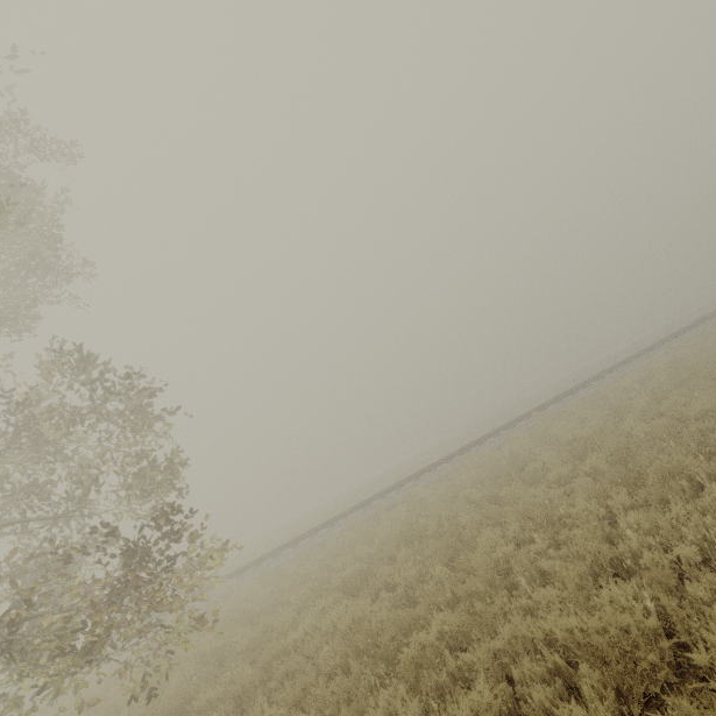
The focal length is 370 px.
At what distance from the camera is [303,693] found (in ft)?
18.7

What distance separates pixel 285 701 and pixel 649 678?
5086mm

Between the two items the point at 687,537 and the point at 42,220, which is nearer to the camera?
the point at 687,537

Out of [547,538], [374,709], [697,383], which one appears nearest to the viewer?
[374,709]

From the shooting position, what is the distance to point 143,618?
662 centimetres

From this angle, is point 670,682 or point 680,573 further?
point 680,573

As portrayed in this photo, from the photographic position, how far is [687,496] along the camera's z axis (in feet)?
18.8

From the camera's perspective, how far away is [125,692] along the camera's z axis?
5.94 m

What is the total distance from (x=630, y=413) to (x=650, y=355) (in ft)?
43.8

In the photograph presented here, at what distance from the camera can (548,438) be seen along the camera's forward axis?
14.9m

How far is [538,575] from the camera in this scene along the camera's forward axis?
6.02m

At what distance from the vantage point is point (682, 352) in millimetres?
17924

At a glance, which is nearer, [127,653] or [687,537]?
[687,537]

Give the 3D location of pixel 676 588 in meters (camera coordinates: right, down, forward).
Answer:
(3.73, 2.70, 4.35)

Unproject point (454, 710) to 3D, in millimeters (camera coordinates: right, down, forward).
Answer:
(955, 3495, 3643)

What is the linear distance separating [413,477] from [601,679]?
18.3 m

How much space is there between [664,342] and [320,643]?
26850 millimetres

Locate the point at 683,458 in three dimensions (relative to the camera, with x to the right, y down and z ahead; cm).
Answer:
(584, 181, 670)

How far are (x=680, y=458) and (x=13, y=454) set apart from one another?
13292mm

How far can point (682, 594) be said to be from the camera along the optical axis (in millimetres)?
4103

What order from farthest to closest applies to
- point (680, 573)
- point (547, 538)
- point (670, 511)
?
1. point (547, 538)
2. point (670, 511)
3. point (680, 573)

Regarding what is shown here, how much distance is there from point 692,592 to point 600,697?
1.69 meters

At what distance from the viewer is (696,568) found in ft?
14.7
